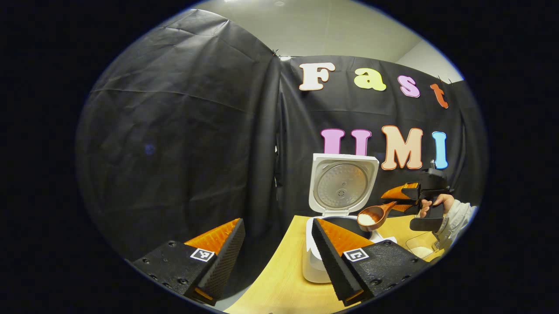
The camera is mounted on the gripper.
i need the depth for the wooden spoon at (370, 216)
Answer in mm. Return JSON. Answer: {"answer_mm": 330}
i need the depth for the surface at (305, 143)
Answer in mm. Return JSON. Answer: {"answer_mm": 885}
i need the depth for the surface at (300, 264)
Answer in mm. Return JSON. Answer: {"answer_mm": 342}
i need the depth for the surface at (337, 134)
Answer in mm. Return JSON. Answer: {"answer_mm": 798}
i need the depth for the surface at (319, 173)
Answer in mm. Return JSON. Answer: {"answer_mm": 443}
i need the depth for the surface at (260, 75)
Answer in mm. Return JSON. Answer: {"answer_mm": 692}
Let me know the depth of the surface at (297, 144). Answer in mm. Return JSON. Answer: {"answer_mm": 883}
